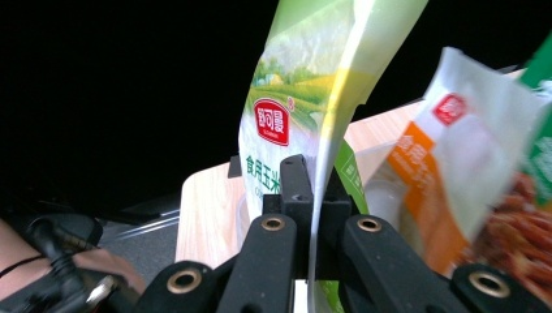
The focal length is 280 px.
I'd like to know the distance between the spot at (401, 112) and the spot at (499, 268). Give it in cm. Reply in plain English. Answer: About 27.6 cm.
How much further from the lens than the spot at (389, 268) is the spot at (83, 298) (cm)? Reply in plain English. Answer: by 8.9 cm
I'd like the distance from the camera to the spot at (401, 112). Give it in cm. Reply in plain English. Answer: I'd say 42.7 cm.
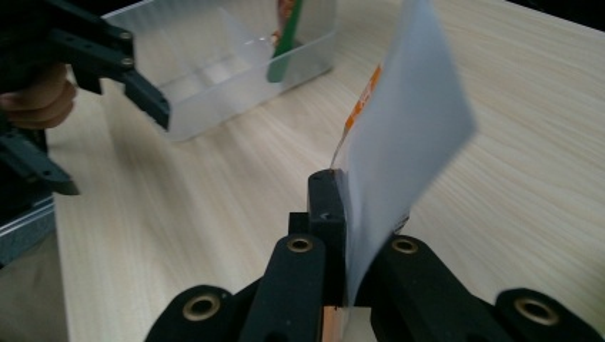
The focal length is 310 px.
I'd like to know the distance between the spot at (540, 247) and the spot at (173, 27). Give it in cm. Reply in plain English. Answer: About 42.0 cm.
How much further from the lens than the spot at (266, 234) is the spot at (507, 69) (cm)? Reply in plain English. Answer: by 8.9 cm
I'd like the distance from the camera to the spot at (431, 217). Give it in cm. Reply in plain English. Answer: I'd say 23.9 cm.
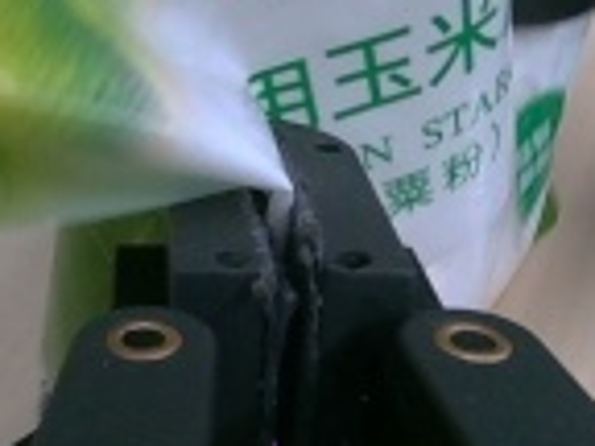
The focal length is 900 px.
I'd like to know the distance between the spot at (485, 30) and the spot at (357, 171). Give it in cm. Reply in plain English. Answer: About 2.7 cm.
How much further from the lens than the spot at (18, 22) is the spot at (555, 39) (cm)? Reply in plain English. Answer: by 7.4 cm
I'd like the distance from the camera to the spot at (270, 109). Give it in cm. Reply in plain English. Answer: I'd say 9.9 cm.
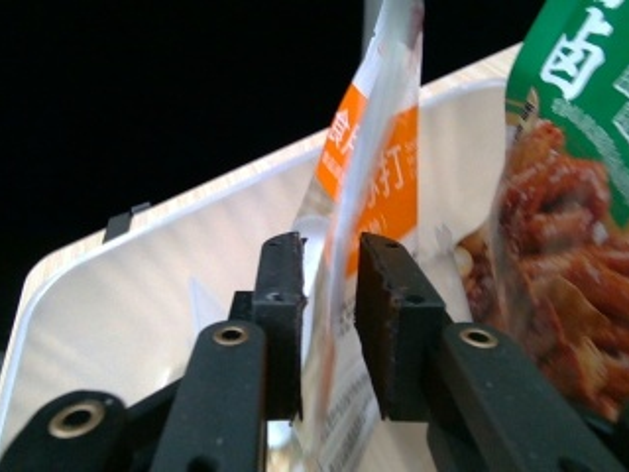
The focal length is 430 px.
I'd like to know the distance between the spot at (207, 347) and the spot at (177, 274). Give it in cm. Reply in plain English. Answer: About 15.0 cm.
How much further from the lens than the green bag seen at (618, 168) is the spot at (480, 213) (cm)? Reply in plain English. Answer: by 11.9 cm
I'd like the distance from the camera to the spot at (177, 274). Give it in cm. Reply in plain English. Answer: I'd say 20.7 cm.
